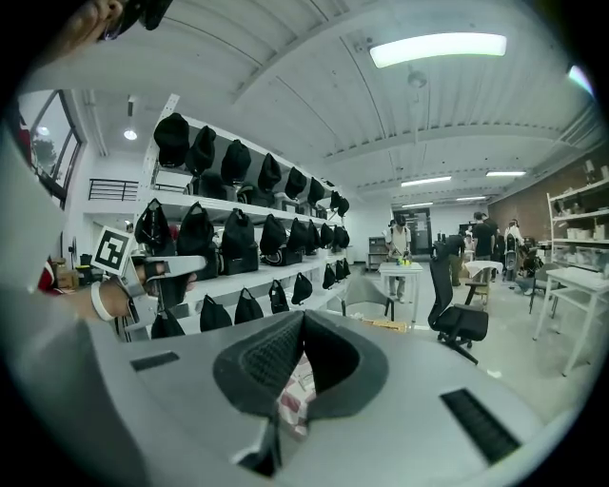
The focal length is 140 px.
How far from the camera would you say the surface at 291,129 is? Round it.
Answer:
About 181 centimeters.
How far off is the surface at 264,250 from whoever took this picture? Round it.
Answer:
About 86 centimeters.
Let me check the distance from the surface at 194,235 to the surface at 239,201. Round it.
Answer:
About 54 centimeters.
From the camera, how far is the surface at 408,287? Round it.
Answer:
About 232 centimeters.
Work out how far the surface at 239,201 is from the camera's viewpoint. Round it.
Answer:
About 97 centimeters.
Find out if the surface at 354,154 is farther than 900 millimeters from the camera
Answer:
Yep.
